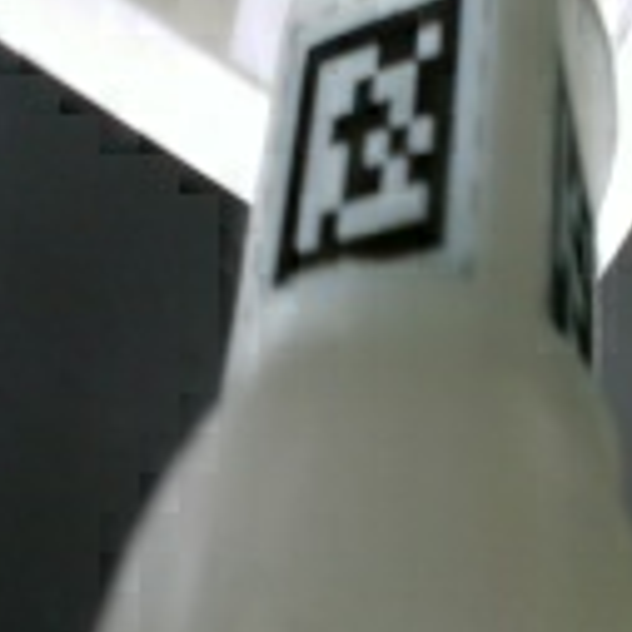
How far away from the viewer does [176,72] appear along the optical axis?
182 mm

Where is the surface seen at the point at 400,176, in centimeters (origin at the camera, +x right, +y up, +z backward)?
(0.9, 0.9, -8.5)

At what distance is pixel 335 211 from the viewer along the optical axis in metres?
0.087

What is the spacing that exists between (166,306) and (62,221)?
0.114ft

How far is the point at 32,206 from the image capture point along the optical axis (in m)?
0.247

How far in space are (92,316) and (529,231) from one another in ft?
0.677

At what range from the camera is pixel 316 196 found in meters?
0.089

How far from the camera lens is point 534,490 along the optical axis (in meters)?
0.069

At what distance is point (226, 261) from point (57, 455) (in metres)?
0.102

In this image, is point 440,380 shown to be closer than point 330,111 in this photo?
Yes

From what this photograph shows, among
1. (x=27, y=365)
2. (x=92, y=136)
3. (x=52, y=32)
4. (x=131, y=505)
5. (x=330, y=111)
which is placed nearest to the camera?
(x=330, y=111)

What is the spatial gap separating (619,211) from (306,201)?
0.107m

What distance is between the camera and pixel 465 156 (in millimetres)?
84

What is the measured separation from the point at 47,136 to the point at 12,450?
0.332 feet

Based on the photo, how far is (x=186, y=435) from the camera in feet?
0.932

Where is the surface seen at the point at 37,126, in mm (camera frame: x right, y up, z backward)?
(-81, 31, -232)

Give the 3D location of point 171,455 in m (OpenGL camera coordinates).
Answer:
(-0.053, -0.029, -0.292)

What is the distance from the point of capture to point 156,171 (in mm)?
232

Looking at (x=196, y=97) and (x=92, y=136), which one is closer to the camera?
(x=196, y=97)

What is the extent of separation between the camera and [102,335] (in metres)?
0.268

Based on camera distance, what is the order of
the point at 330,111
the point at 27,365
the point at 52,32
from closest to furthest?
the point at 330,111 → the point at 52,32 → the point at 27,365

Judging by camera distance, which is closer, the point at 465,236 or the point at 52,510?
the point at 465,236

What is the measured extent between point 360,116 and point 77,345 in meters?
0.203
